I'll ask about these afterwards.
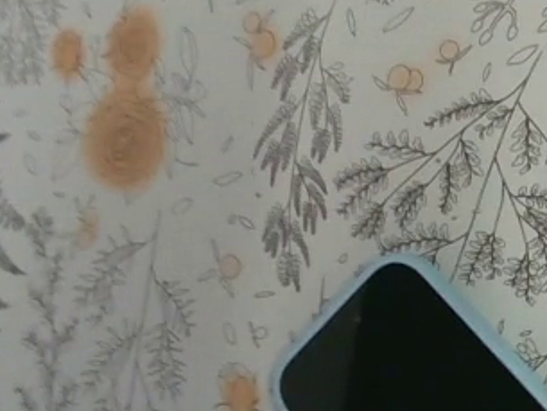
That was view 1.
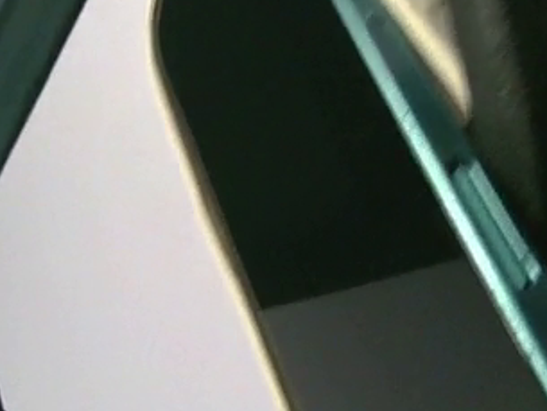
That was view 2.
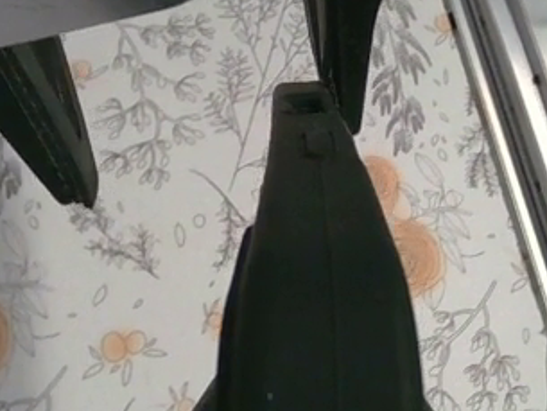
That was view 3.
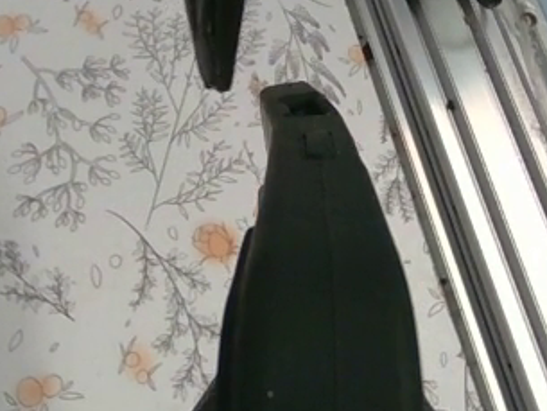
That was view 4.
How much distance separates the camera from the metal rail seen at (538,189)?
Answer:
Around 41.3 centimetres.
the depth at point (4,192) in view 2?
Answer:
Roughly 68.9 centimetres from the viewpoint.
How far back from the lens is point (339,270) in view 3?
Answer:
Its depth is about 7.8 centimetres.
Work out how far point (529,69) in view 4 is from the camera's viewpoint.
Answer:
Its depth is about 43.2 centimetres.
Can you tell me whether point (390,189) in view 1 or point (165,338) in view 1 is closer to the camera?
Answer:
It's point (390,189) in view 1.
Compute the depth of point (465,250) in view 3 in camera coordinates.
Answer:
38.3 centimetres, roughly.
